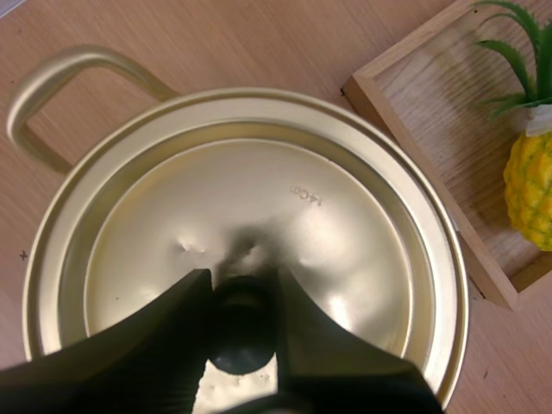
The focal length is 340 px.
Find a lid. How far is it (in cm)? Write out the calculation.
Location: (230, 181)
Opposite edges: (48, 212), (460, 258)
Apparent span = sqrt((460 - 48)**2 + (258 - 212)**2) = 415 px
Physical span ~ 16.3 cm
Distance from the camera = focal length * physical span / apparent span = 340 * 16.3 / 415 = 13.4 cm
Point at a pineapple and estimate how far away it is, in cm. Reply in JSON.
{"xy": [528, 172], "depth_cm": 16.4}
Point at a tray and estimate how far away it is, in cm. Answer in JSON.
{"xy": [420, 90], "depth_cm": 19.7}
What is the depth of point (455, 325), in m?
0.134
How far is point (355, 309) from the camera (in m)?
0.140
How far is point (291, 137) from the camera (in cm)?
13.6
